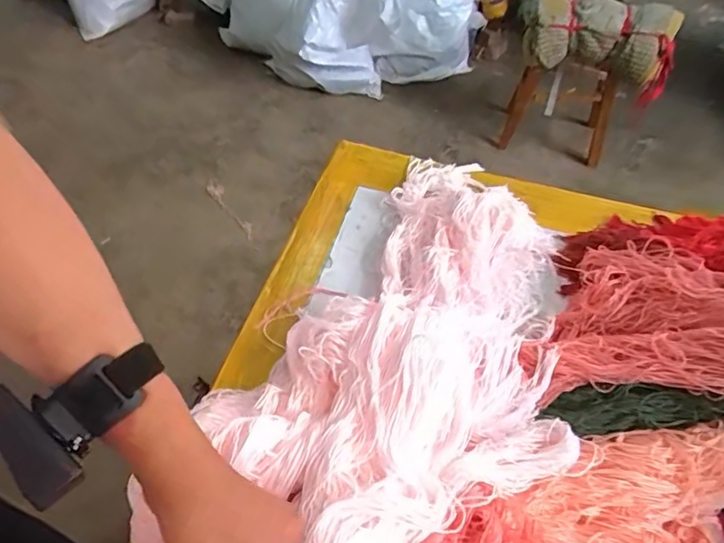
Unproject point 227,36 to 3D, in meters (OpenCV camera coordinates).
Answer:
(-0.541, -0.947, 2.201)

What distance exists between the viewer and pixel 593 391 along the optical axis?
0.46 m

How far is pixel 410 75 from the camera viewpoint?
205.5 centimetres

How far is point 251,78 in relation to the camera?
2073 millimetres

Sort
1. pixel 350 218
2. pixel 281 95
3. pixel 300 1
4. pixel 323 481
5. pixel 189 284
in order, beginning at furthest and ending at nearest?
pixel 281 95 > pixel 300 1 > pixel 189 284 > pixel 350 218 > pixel 323 481

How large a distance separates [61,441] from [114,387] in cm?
4.4

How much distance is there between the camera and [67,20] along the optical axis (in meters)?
2.41

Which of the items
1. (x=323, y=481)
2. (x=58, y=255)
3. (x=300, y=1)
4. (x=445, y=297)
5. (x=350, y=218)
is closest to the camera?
(x=58, y=255)

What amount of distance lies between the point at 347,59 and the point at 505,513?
1.67 m

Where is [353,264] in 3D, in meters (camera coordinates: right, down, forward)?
(-0.009, -0.007, 0.580)

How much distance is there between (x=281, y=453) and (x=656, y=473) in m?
0.28

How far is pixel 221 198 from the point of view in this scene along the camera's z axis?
1.62 metres

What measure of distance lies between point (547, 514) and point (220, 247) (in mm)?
1295

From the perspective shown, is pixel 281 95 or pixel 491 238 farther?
pixel 281 95

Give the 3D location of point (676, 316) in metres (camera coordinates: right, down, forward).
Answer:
(0.272, 0.039, 0.469)

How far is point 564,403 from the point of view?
1.508 feet

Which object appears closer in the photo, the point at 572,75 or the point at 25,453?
the point at 25,453

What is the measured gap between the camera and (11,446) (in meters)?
0.30

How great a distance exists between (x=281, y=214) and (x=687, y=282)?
1.25 m

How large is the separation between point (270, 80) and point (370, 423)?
1.95 m

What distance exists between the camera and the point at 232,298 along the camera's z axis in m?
1.39

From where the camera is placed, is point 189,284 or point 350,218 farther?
point 189,284

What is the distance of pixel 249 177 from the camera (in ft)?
5.45
